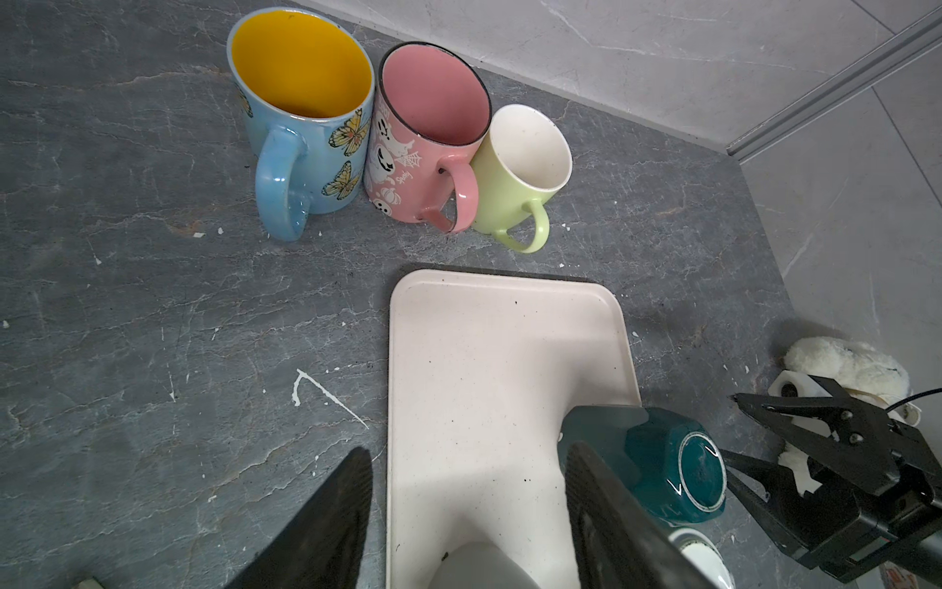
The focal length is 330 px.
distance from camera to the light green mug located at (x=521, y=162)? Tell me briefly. Approximately 13.0 in.
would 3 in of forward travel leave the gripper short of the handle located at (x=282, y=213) yes
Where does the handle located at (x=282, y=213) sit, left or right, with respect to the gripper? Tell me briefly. Looks like left.
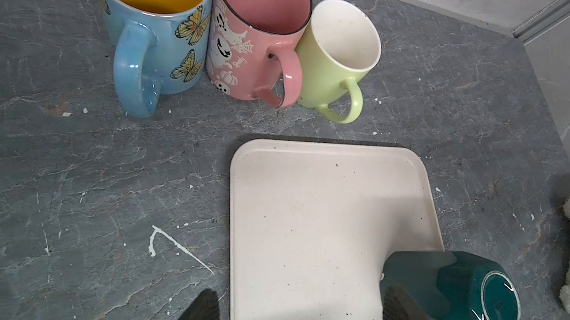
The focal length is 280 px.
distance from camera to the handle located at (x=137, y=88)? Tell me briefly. Approximately 8.3 in.
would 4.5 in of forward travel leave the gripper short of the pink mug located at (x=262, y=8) yes
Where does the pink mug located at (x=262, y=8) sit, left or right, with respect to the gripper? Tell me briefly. Looks like left.
